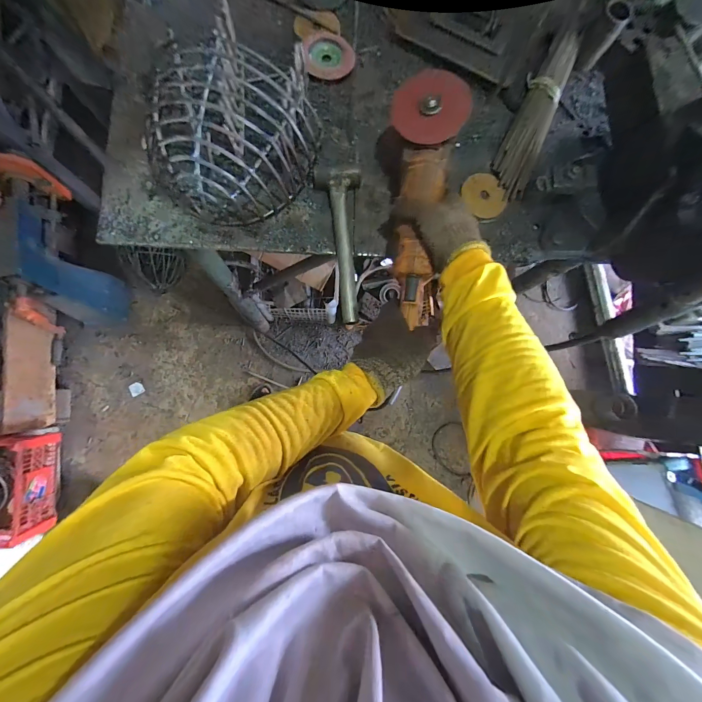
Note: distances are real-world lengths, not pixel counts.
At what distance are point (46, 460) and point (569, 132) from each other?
5.425 feet

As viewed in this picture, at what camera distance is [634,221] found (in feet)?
1.35

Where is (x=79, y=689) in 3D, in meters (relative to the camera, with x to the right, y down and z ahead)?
(-0.097, 0.121, 0.113)

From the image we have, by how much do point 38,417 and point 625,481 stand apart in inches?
77.02

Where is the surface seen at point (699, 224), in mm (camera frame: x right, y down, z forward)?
(385, -140, 349)

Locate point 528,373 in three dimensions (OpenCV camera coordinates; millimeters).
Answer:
(173, 22, 306)

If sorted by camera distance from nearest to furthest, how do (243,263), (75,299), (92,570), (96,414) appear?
(92,570) < (243,263) < (75,299) < (96,414)

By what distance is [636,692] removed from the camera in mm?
140

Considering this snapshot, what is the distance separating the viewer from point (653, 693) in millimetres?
137

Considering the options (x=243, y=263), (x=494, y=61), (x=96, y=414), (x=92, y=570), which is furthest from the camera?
(x=96, y=414)

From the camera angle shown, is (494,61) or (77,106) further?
(77,106)

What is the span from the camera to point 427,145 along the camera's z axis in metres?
0.42

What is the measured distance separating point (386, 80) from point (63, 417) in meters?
1.57

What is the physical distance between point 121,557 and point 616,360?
5.697ft

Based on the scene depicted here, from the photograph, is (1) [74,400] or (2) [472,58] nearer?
(2) [472,58]

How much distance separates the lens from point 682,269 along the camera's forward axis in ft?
1.23

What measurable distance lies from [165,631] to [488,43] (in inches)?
31.02

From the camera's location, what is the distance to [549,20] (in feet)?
1.68

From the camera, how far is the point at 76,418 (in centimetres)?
127.1

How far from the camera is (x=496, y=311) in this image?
341 millimetres

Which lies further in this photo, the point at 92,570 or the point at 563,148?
the point at 563,148

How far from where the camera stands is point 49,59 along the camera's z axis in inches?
40.20

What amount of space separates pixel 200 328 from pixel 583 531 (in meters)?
1.39
